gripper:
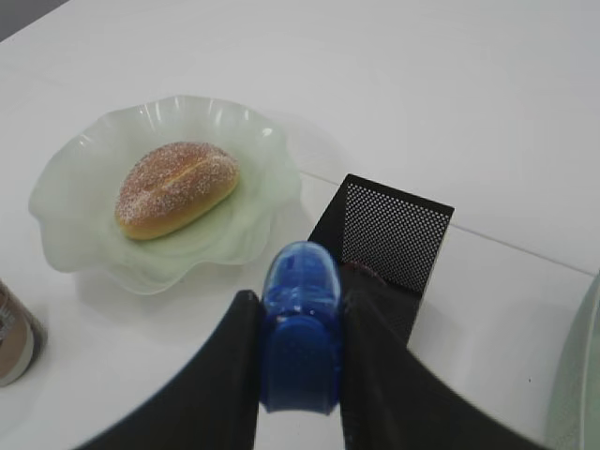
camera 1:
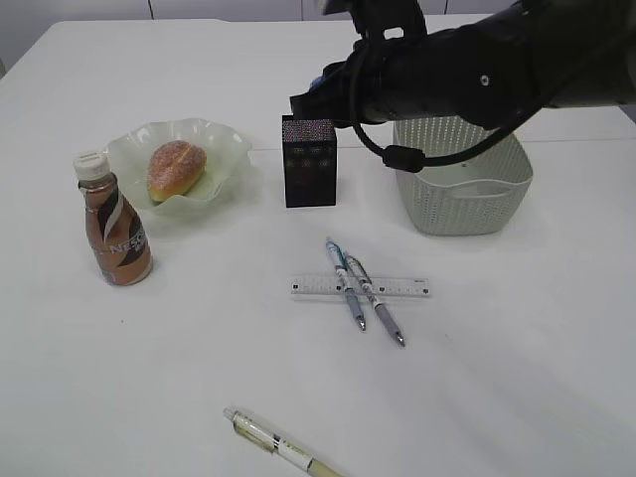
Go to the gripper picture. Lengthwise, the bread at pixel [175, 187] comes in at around four inches.
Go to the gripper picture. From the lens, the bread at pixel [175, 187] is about fifteen inches away.
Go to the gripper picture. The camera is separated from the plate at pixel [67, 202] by sixteen inches.
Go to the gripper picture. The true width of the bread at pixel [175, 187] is three inches.
